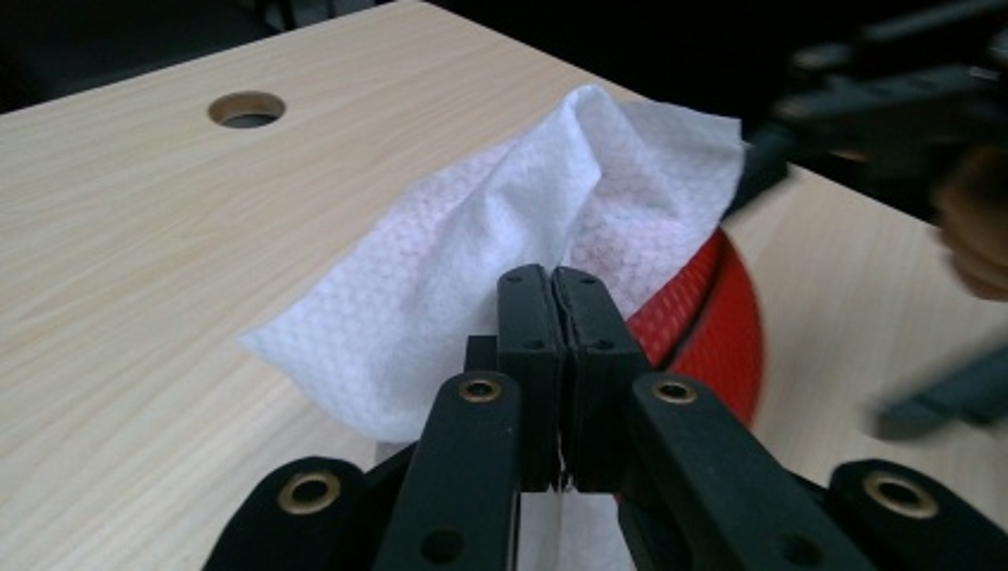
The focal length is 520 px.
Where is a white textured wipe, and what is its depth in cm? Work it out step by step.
Pixel: (597, 196)
Edge pixels: (297, 381), (735, 123)
Size in pixels = √((735 - 297)² + (381 - 123)²) = 508 px
Real size ≈ 13.1 cm
Distance from the camera = focal length · real size / size in pixels = 520 · 13.1 / 508 = 13.4 cm
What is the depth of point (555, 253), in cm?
11.4
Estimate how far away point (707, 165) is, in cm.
12.6
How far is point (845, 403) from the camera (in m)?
0.249
